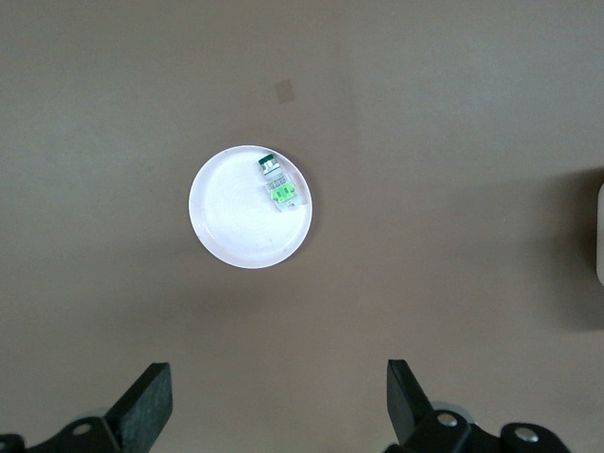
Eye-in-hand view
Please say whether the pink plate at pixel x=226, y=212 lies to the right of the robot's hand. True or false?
False
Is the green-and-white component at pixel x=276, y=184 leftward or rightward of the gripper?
Left
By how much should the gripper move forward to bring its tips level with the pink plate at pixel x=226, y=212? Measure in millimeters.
403 millimeters
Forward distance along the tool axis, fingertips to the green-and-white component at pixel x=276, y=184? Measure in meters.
0.371 meters
